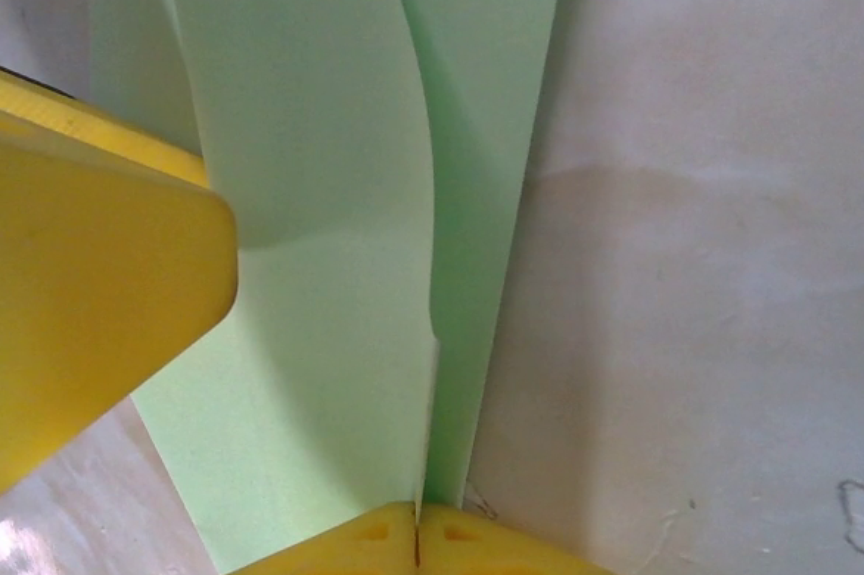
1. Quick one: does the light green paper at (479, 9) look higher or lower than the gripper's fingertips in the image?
higher
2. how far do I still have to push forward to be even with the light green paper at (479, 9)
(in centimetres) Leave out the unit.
0.9
